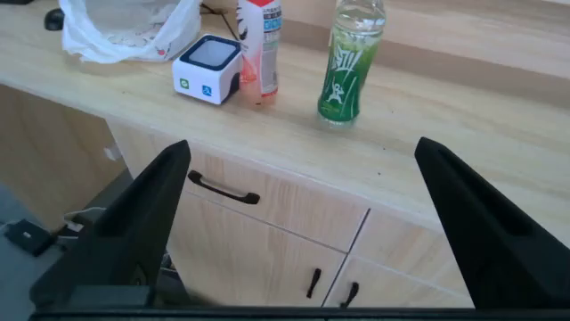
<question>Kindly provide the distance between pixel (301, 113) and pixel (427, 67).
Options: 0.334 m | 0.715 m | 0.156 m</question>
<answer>0.334 m</answer>
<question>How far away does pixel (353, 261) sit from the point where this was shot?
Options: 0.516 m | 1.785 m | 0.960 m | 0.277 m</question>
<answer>0.516 m</answer>
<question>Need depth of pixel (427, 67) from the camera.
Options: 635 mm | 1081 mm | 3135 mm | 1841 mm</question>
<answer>635 mm</answer>
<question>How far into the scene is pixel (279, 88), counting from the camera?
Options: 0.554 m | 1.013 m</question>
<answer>0.554 m</answer>
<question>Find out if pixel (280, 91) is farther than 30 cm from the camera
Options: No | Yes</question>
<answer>Yes</answer>
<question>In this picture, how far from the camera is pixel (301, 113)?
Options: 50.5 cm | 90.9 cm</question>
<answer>50.5 cm</answer>
